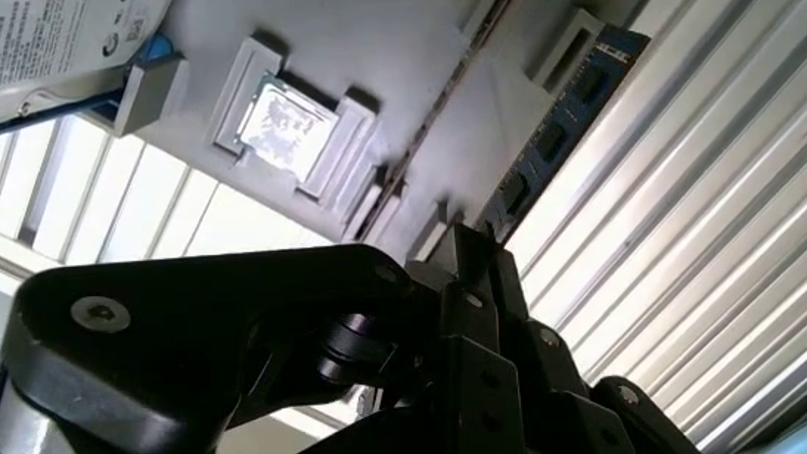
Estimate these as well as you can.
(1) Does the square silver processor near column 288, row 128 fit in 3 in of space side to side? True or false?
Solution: true
